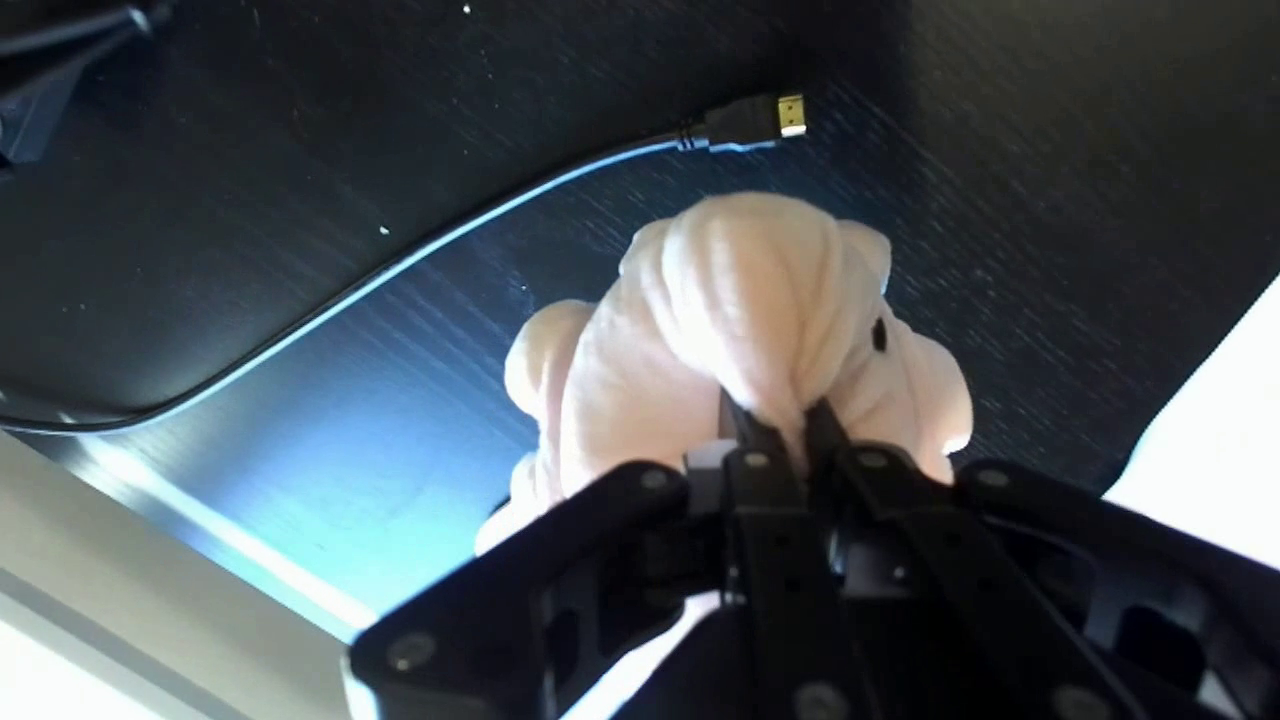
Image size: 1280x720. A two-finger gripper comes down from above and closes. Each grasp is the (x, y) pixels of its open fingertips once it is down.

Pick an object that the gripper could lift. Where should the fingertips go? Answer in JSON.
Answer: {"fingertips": [[717, 70], [724, 173]]}

